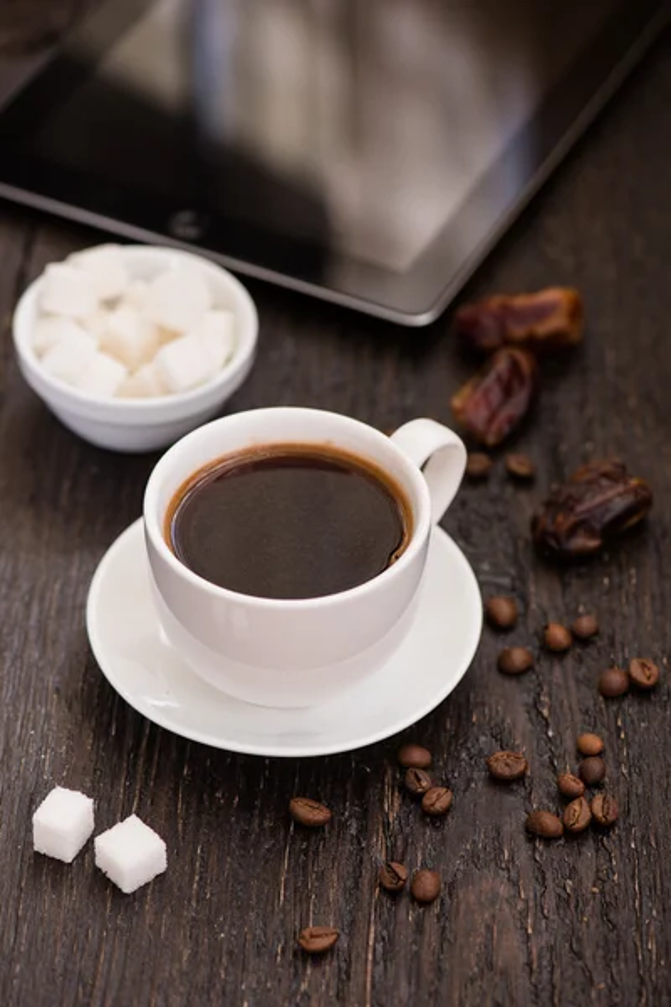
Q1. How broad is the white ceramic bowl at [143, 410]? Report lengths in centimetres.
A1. 9.0

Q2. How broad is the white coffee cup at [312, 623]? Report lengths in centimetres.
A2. 11.0

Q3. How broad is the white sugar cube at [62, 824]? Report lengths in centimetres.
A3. 2.0

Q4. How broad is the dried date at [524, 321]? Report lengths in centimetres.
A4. 2.3

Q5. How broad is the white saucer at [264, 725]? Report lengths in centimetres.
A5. 13.1

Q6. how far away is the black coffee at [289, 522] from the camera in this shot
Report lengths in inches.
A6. 29.7

